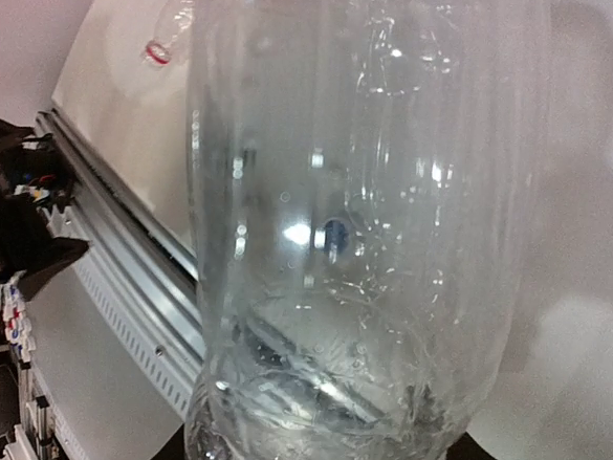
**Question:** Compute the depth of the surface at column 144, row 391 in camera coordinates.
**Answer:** 14.5 inches

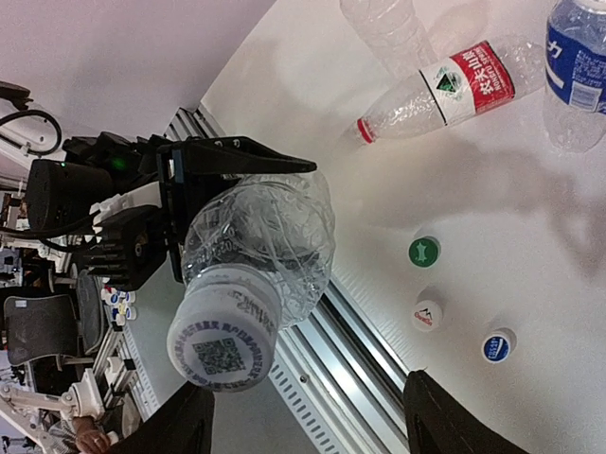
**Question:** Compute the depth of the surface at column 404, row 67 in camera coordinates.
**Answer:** 12.1 inches

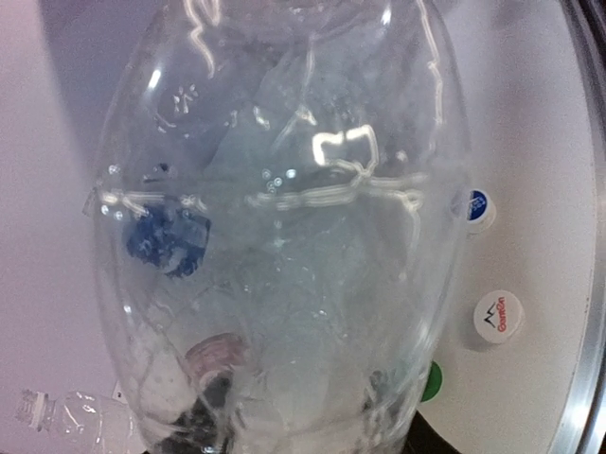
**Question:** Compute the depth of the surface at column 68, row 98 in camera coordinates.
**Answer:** 20.0 inches

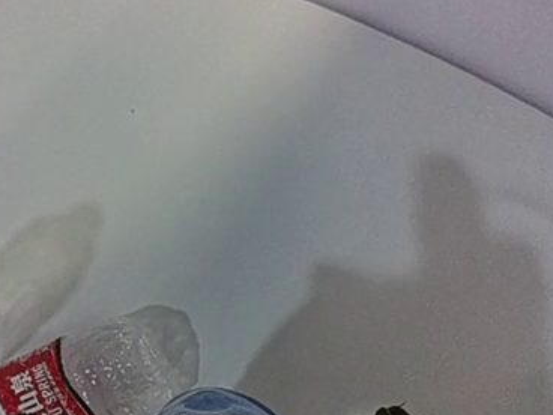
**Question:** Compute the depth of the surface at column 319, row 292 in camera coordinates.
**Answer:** 13.4 inches

